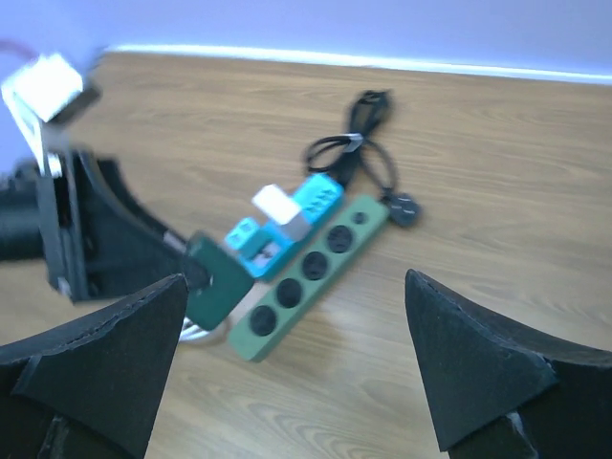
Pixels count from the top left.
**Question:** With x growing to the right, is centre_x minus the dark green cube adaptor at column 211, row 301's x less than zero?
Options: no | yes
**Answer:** no

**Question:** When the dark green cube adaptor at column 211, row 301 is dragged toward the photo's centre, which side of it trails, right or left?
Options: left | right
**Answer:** left

